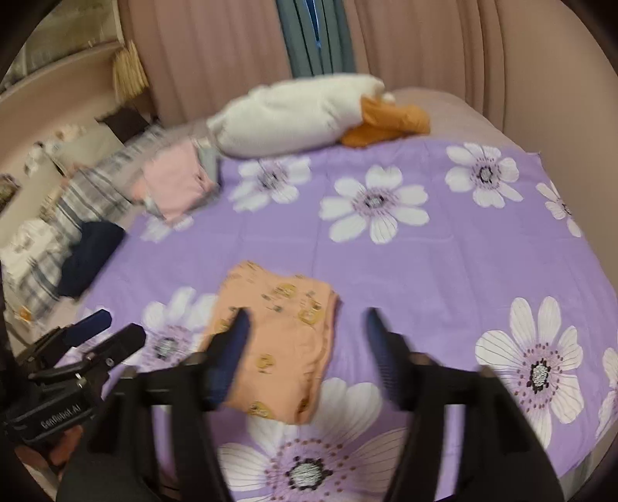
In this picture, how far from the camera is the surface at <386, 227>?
Looks like 41.8 cm.

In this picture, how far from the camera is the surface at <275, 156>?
Looks like 61.7 cm.

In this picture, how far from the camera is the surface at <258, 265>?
Looks like 41.6 cm.

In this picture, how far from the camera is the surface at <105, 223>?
Looks like 57.2 cm.

